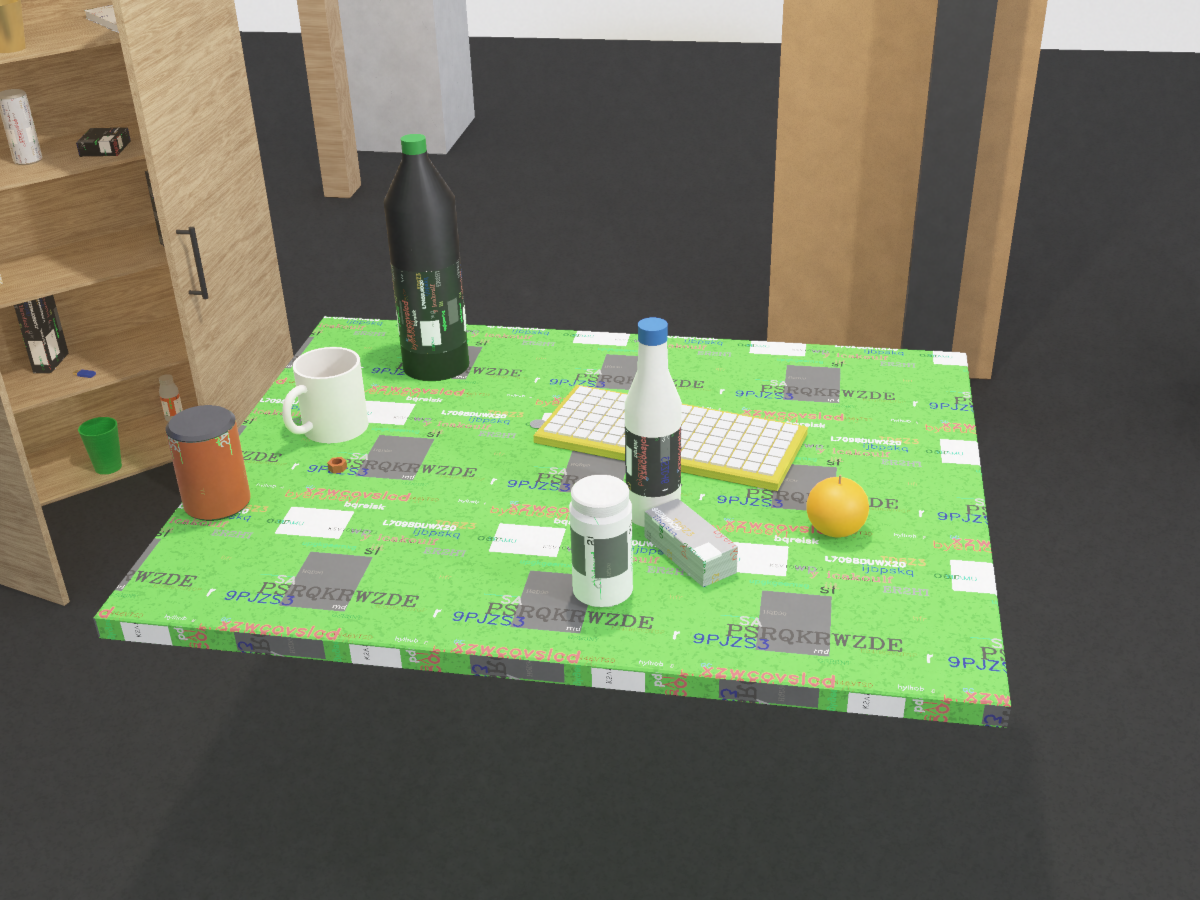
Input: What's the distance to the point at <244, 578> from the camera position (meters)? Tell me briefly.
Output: Approximately 1.38 m.
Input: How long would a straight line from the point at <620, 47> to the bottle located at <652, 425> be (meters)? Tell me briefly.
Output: ~4.54 m
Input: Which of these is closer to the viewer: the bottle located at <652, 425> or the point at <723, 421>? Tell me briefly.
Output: The bottle located at <652, 425> is in front.
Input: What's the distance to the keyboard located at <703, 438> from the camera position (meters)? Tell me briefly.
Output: About 1.56 m.
